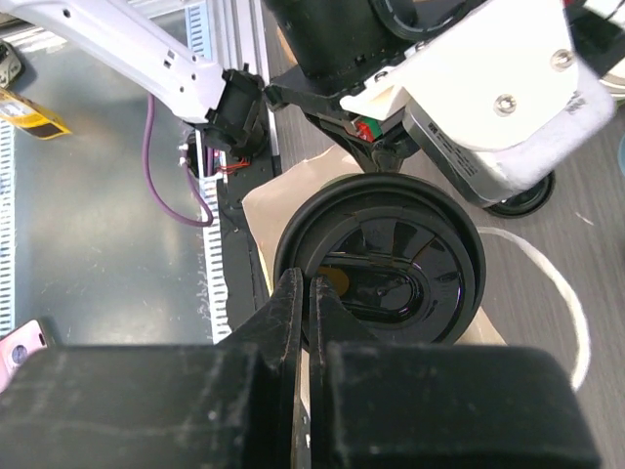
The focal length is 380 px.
distance from camera to the white bracket seen at <508, 88>: 10.2 cm
camera-to-point at <563, 119> distance: 10.0 cm
the point at <311, 98> z-depth: 16.5 cm
the point at <410, 246> z distance from camera: 14.7 cm
the point at <171, 358> camera distance: 3.3 cm
measured distance the point at <171, 358> to the point at <311, 98>: 14.9 cm
depth reading for the point at <359, 196>: 14.9 cm
the point at <36, 334> distance from the white bracket seen at <508, 88>: 70.2 cm
